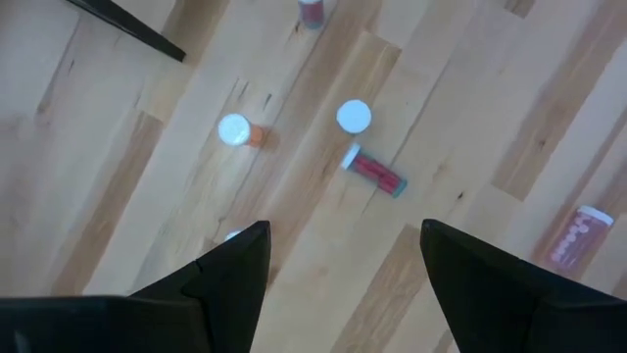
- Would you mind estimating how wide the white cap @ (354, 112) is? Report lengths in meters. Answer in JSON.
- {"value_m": 0.026}
